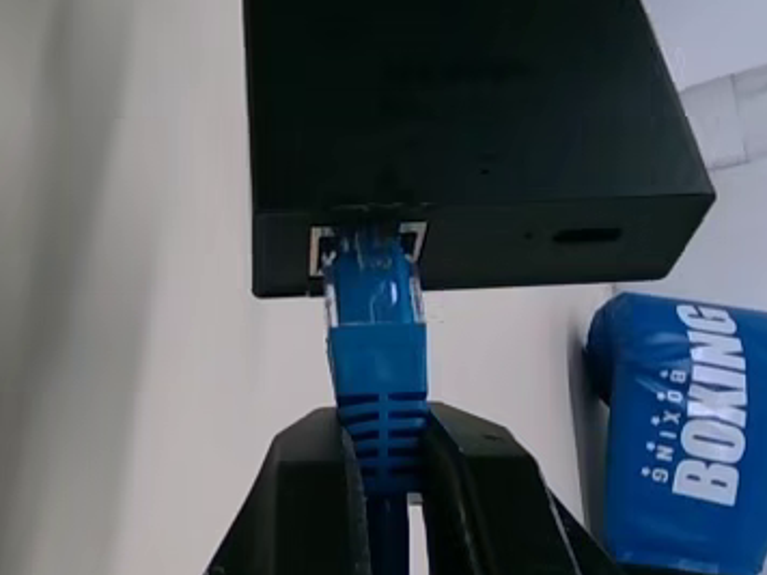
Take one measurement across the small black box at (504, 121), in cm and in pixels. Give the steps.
Real size ~ 5.4 cm
Opposite edges: (250, 133), (683, 114)
Size in the image = sqrt((683 - 250)**2 + (133 - 114)**2) = 433 px
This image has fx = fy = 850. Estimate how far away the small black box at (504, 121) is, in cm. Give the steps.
Depth = focal length * real size / size in the image = 850 * 5.4 / 433 = 10.6 cm
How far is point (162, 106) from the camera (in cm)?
24.3
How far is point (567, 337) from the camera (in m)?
0.60
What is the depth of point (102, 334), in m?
0.21
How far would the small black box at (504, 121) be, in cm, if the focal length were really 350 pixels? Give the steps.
Depth = focal length * real size / size in the image = 350 * 5.4 / 433 = 4.4 cm
